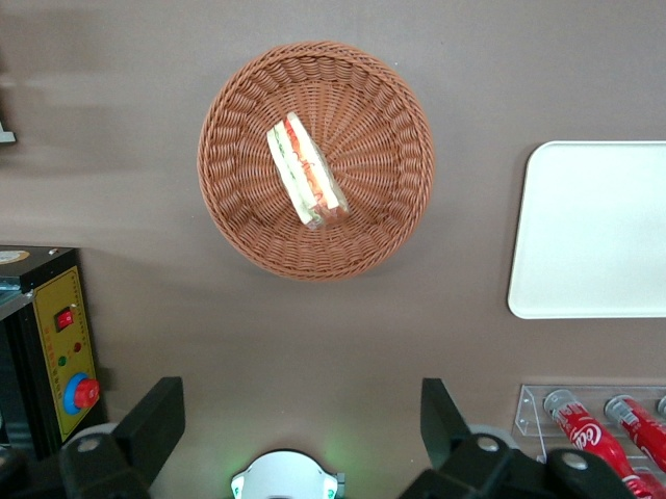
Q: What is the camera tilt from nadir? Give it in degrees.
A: 17
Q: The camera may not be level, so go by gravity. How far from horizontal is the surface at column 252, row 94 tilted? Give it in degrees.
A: 56
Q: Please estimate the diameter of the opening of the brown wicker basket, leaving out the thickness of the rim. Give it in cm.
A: 27.6
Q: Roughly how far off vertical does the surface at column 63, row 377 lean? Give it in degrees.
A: 0
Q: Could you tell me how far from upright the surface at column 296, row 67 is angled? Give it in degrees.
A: 31
